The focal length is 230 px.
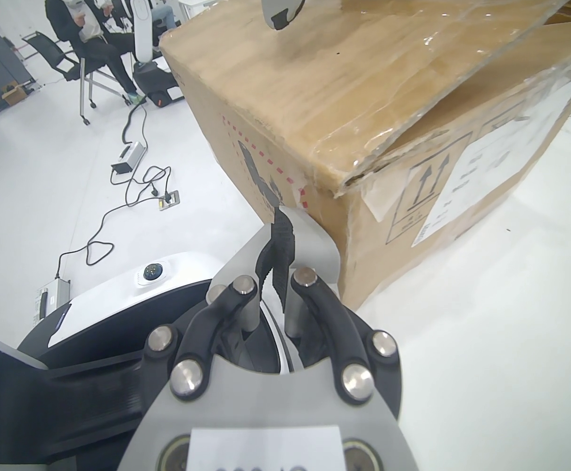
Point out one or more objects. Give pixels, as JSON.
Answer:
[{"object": "white label", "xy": [484, 168]}]

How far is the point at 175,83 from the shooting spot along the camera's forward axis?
182.1cm

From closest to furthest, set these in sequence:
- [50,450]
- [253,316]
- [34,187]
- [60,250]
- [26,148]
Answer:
[253,316] → [50,450] → [60,250] → [34,187] → [26,148]

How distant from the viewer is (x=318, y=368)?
6.1cm

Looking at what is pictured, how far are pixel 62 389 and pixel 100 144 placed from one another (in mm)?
2137

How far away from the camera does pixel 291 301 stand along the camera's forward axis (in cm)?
8.6

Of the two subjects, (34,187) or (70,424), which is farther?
(34,187)

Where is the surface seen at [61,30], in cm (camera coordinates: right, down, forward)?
(-197.0, -181.0, 163.5)

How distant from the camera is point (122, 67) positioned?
1.961 m

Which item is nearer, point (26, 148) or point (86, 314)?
point (86, 314)

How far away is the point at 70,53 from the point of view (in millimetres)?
1908

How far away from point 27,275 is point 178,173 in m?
1.007

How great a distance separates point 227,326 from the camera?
0.075 meters

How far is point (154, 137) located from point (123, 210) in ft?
2.535

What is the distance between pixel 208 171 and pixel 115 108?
72.91 inches

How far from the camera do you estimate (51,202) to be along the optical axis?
1.472m

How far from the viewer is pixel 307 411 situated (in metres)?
0.052

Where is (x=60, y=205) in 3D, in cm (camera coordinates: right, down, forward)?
(-155.9, -19.9, 142.7)
